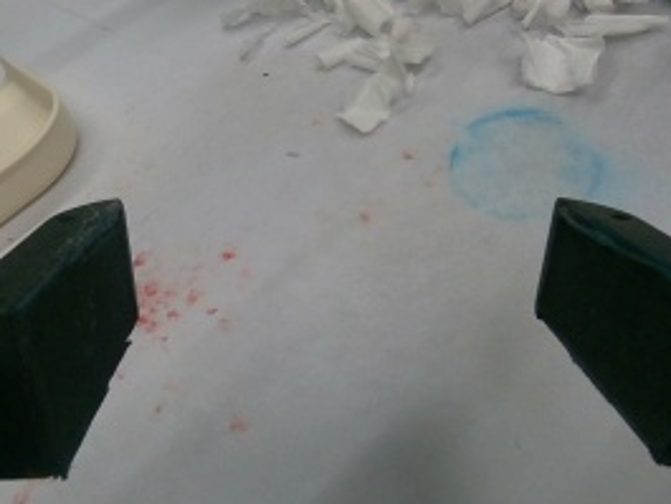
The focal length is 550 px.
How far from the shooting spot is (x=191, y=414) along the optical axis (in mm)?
147

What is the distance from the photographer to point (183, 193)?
20.2 cm

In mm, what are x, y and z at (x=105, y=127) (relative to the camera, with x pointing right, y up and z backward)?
(-102, 55, -238)

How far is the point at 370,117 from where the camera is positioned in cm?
20.3

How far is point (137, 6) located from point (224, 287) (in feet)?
0.706

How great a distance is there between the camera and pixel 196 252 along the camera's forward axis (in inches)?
7.18

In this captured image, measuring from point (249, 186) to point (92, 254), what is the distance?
114 millimetres

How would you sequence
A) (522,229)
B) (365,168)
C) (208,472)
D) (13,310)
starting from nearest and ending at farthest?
(13,310) → (208,472) → (522,229) → (365,168)

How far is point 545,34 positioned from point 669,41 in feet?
0.135

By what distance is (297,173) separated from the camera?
196 millimetres

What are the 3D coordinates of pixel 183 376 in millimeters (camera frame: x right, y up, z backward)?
(-44, -36, -154)

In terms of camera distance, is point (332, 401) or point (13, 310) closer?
point (13, 310)

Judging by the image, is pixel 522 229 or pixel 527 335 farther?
pixel 522 229

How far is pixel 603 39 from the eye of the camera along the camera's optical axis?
20.7 cm

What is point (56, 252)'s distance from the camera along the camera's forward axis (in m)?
0.080

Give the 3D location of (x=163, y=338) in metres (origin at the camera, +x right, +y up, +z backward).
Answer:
(-0.052, -0.026, -0.164)

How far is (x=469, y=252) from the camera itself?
161mm

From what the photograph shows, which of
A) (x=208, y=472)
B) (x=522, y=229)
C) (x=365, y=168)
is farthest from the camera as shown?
(x=365, y=168)

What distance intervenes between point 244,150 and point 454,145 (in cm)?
7.8

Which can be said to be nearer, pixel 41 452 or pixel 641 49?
pixel 41 452

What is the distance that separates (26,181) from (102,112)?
5.4 centimetres

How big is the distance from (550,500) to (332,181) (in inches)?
4.56

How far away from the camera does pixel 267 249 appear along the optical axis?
0.582 ft
